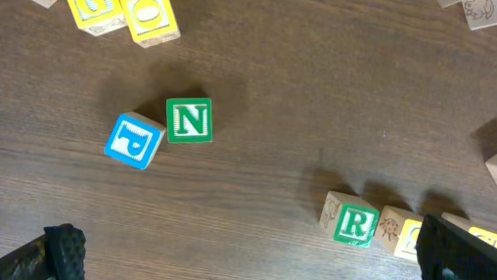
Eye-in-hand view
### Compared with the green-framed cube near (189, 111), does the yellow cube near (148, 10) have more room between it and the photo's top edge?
no

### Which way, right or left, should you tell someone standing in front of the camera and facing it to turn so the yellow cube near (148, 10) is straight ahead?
right

